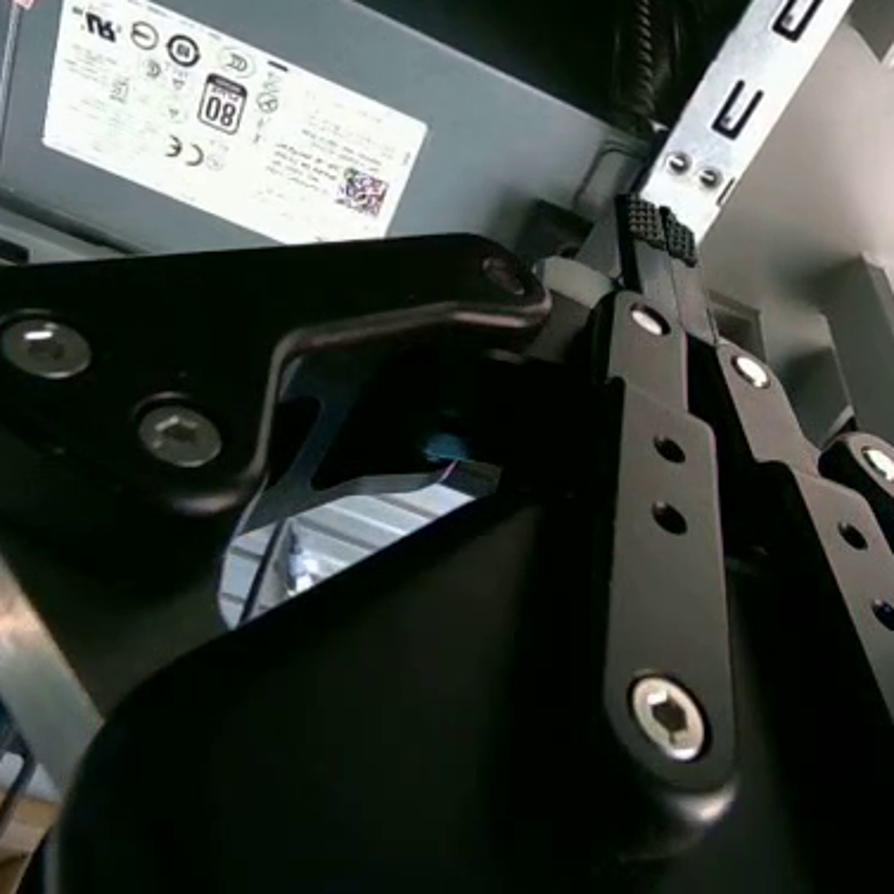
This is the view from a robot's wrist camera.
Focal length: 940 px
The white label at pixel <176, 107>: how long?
The actual length of the white label at pixel <176, 107> is close to 0.077 m.
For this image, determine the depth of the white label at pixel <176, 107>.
The depth of the white label at pixel <176, 107> is 0.202 m.
